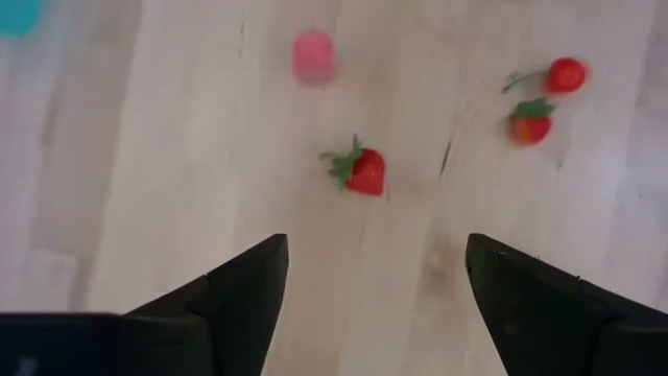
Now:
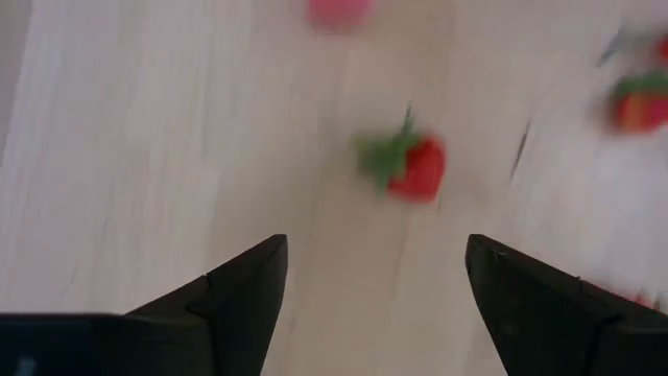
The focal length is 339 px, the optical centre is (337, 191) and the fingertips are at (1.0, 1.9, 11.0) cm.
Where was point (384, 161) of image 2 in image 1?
[344, 169]
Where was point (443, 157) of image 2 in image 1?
[383, 164]
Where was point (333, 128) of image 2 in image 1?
[310, 148]
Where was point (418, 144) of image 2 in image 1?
[361, 156]
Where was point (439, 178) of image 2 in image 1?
[382, 178]
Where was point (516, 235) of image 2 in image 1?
[447, 217]
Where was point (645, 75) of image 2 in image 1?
[534, 101]
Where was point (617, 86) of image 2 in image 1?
[515, 108]
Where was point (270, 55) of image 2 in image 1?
[272, 101]
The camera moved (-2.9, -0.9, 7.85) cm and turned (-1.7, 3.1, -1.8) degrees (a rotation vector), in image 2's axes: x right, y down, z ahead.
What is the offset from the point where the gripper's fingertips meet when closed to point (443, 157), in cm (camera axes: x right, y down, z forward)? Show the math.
Same point in image 1: (383, 164)
Lens distortion: small
With the camera's turn undone = (383, 164) rotated by (1.7, -3.1, 1.8) degrees = (366, 155)
Shift in x = 366 − 443 = -77 px
Pixels from centre = 366 − 337 = 29 px
Depth = (focal length × move right − pixels from centre × move ahead) / shift = (339 × (-2.9) − 29 × 7.85) / (-77) = (-983.1 − 227.65) / (-77) = -1210.75 / (-77) = 15.7 cm
Right of the camera = (x − centre x) × depth / focal length = (443 − 337) × 15.7 / 339 = 4.9 cm
Down from the camera = (y − centre y) × depth / focal length = (157 − 191) × 15.7 / 339 = -1.6 cm
Offset = (right, down, depth) − fingertips = (4.9, -1.6, 15.7) − (1.0, 1.9, 11.0) = (3.9, -3.5, 4.7) cm
Would the fingertips close on that exact spot? no
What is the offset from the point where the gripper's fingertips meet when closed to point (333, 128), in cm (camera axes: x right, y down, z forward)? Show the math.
Same point in image 1: (310, 148)
Lens distortion: small
With the camera's turn undone = (310, 148) rotated by (1.7, -3.1, 1.8) degrees = (293, 136)
Shift in x = 293 − 333 = -40 px
Pixels from centre = 293 − 337 = -44 px
Depth = (focal length × move right − pixels from centre × move ahead) / shift = (339 × (-2.9) − (-44) × 7.85) / (-40) = (-983.1 − (-345.4)) / (-40) = -637.7 / (-40) = 15.9 cm
Right of the camera = (x − centre x) × depth / focal length = (333 − 337) × 15.9 / 339 = -0.2 cm
Down from the camera = (y − centre y) × depth / focal length = (128 − 191) × 15.9 / 339 = -3.0 cm
Offset = (right, down, depth) − fingertips = (-0.2, -3.0, 15.9) − (1.0, 1.9, 11.0) = (-1.2, -4.9, 4.9) cm
Would the fingertips close on that exact spot? no
